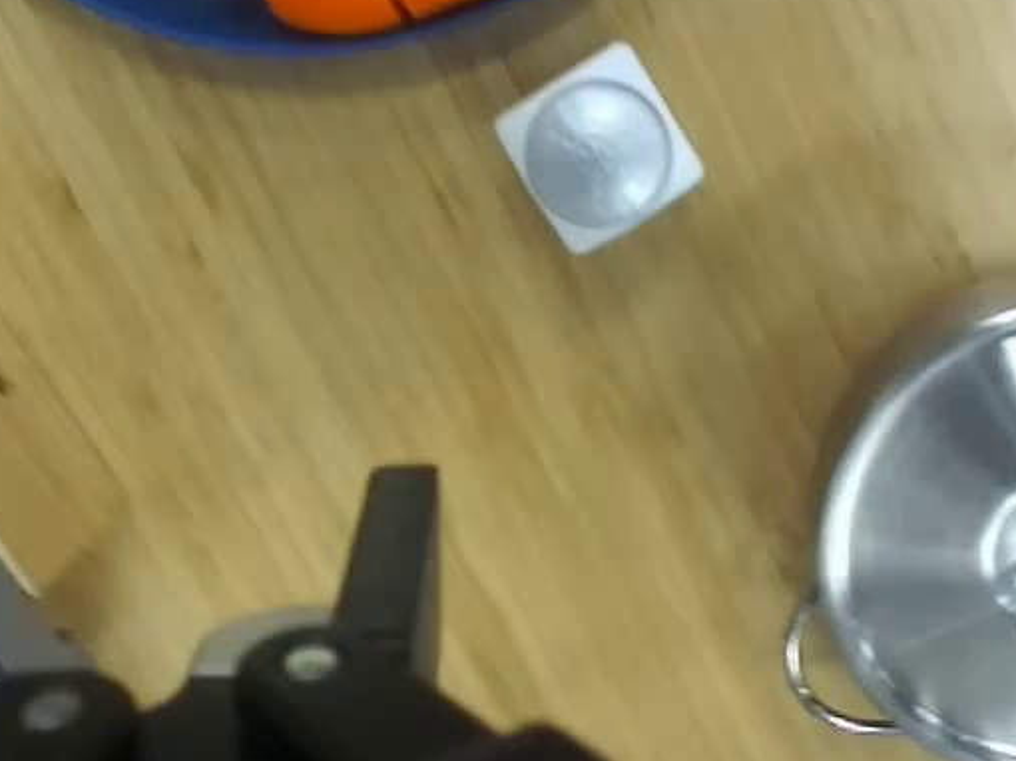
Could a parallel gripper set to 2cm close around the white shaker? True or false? false
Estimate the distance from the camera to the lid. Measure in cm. 33.8cm
